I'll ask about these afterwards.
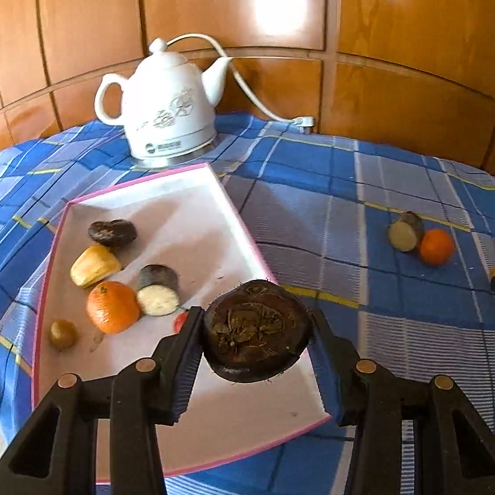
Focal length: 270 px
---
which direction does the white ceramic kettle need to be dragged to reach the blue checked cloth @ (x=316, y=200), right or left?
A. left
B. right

B.

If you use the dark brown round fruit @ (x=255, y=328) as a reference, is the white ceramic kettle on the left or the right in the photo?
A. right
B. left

B.

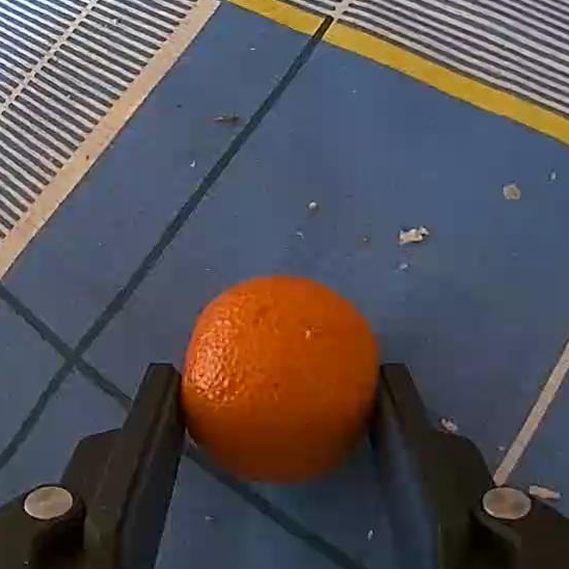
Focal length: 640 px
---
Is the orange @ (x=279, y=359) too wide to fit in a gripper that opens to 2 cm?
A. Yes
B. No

A.

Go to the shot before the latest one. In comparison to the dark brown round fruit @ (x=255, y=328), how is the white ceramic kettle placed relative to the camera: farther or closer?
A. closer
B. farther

B.

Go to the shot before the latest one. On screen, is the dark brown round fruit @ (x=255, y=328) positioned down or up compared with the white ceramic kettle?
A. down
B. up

A.

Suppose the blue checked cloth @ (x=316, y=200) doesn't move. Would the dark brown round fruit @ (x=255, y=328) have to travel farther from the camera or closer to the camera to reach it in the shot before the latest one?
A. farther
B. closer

A.

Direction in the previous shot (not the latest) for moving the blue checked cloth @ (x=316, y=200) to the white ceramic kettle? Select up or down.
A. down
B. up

B.

